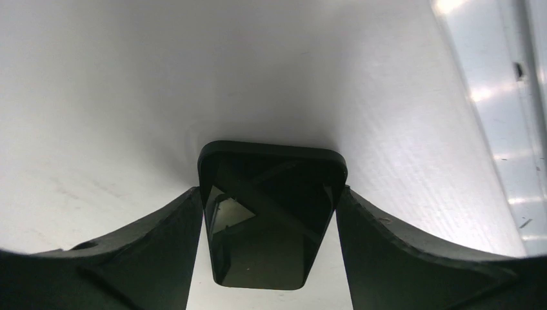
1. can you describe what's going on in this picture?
a gripper's two dark fingers reach in from the bottom corners, with a shiny dark object between them. behind it is a plain pale surface, and a metallic strip runs along the right edge.
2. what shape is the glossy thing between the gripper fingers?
roughly a trapezoid, narrower at the bottom
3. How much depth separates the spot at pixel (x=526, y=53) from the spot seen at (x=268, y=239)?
0.056 m.
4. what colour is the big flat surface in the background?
light grey
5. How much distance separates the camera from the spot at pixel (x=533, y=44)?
0.114 m.
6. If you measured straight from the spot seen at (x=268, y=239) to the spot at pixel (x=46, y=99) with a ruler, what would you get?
0.132 m.
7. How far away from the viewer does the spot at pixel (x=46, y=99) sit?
0.120 m.
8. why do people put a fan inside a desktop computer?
it moves air through the case so the parts don't overheat.
